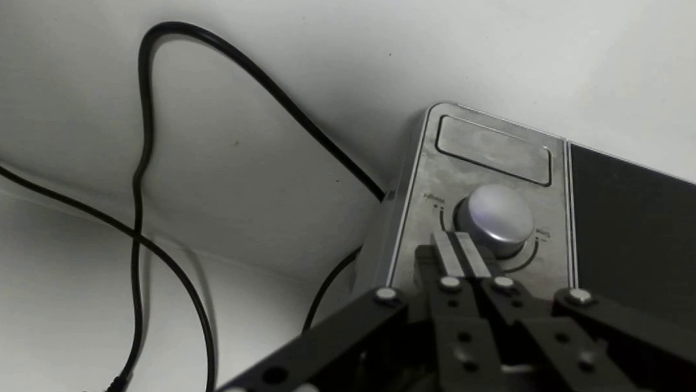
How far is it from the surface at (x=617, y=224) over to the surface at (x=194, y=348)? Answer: 385 mm.
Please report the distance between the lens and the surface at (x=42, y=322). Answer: 431 mm.
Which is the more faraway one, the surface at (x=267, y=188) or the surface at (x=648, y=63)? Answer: The surface at (x=267, y=188).
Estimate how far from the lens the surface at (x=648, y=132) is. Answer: 242 mm.
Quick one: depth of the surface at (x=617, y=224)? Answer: 213 mm.
